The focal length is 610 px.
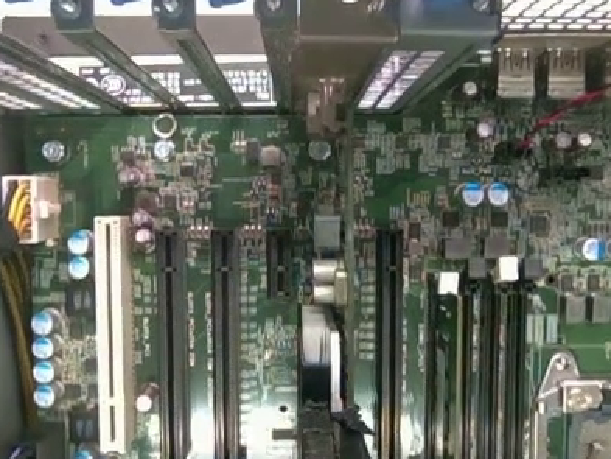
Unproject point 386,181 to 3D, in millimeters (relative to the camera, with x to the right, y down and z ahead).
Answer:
(30, -18, 231)

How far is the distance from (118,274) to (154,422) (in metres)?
0.06

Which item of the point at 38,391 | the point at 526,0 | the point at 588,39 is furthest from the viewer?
the point at 38,391

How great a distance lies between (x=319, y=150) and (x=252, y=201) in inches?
1.24

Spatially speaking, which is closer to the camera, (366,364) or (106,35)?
(106,35)

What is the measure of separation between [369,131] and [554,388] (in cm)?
12.1

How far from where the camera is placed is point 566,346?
9.18 inches

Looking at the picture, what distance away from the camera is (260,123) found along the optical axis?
0.755 feet

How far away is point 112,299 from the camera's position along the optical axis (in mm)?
220

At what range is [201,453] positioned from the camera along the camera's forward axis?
23.2 cm

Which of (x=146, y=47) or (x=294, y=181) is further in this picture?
(x=294, y=181)

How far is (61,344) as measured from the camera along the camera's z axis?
0.747 ft

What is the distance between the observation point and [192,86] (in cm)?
18.5

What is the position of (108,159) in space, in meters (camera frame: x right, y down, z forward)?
(-0.074, -0.026, 0.229)

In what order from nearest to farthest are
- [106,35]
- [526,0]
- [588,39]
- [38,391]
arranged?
1. [106,35]
2. [526,0]
3. [588,39]
4. [38,391]

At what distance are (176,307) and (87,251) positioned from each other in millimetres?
38

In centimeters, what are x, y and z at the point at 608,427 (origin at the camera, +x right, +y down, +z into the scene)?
(11.7, 7.6, 23.3)

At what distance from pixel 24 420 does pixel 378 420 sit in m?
0.14

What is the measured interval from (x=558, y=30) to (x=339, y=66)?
9.0cm

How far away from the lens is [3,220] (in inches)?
7.56

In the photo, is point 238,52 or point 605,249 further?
point 605,249

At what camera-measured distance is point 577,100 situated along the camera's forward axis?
0.20 metres

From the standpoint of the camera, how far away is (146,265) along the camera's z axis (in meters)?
0.23
